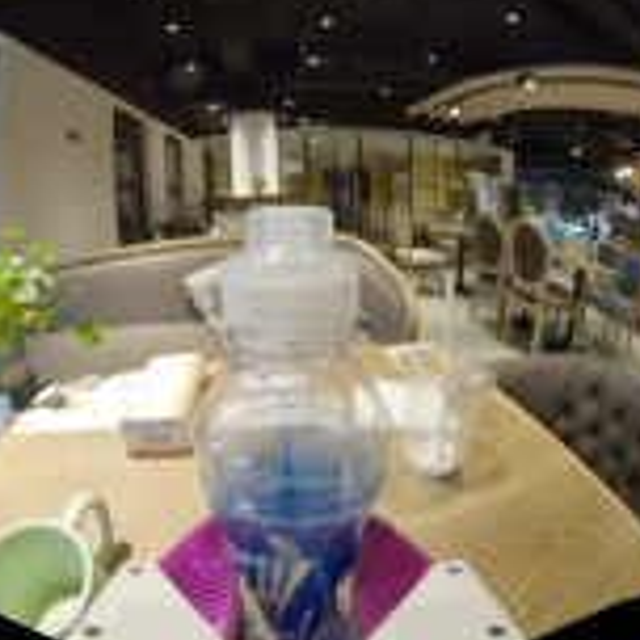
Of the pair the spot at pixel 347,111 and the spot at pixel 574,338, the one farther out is the spot at pixel 347,111.
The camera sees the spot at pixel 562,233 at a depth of eighteen feet.
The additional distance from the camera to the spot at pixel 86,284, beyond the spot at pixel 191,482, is three feet.
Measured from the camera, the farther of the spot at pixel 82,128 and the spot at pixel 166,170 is the spot at pixel 166,170.
